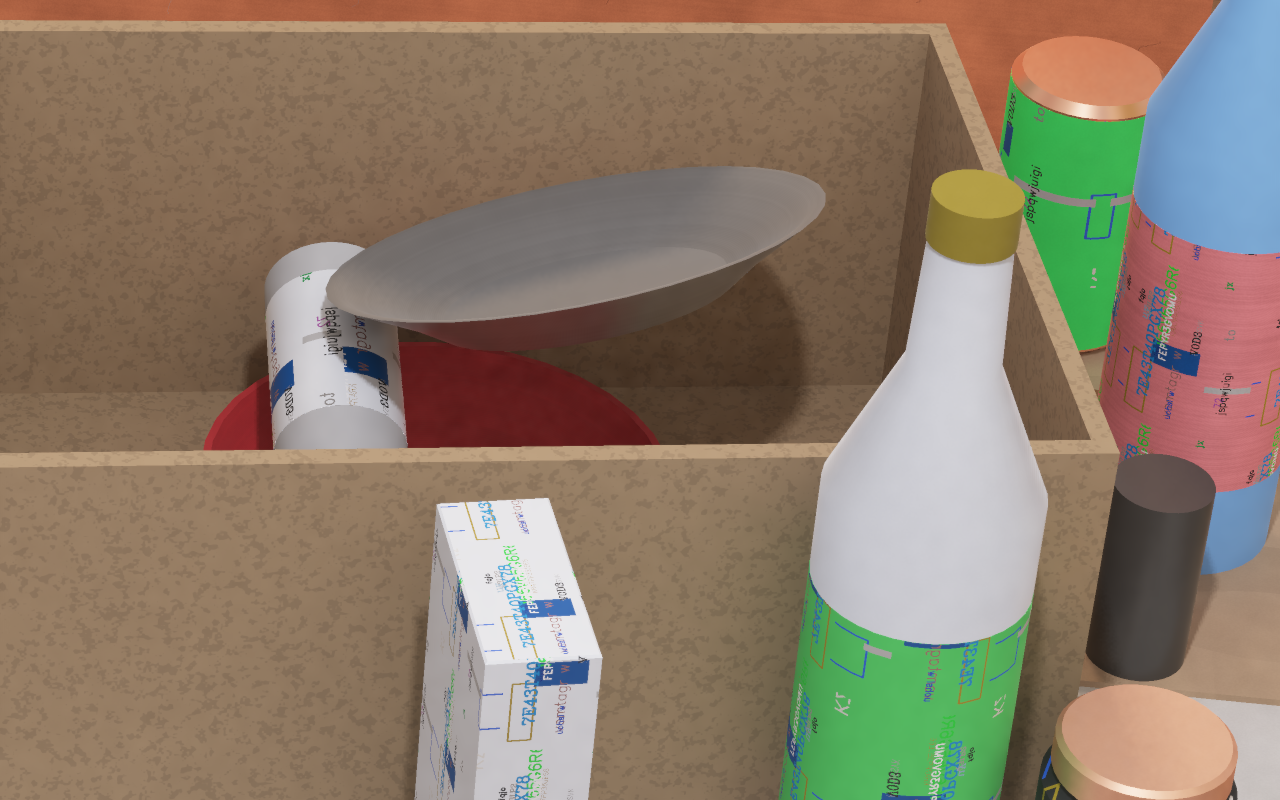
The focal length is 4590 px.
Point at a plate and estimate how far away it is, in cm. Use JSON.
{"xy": [578, 257], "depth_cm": 177.0}
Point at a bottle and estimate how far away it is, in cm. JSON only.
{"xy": [925, 541], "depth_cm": 149.4}
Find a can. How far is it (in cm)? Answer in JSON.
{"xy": [1078, 165], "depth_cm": 188.7}
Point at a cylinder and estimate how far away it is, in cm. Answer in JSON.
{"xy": [1150, 567], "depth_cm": 172.6}
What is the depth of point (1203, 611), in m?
1.80
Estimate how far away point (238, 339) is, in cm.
184.7
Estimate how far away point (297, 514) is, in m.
1.54
